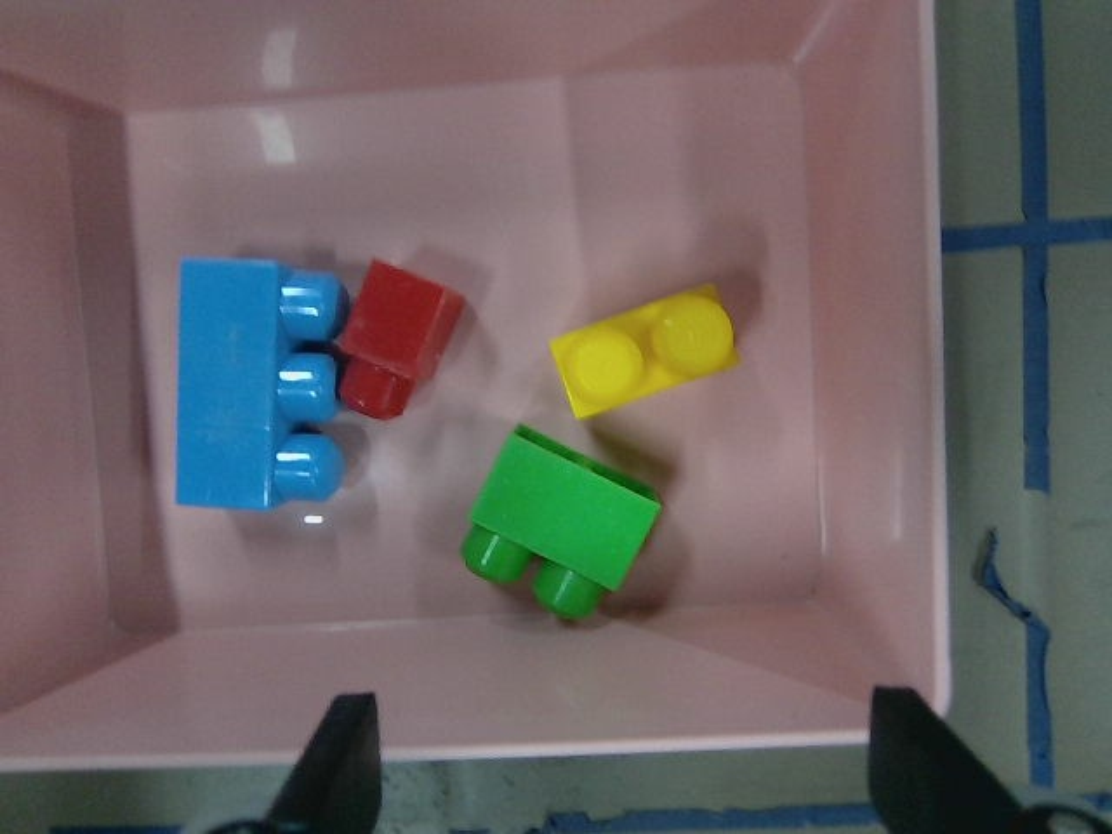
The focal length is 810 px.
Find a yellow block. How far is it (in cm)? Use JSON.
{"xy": [635, 355], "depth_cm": 27.2}
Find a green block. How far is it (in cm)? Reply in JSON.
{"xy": [549, 503], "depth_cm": 30.2}
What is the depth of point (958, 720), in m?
0.34
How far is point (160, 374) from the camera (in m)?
0.34
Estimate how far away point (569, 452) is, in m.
0.33
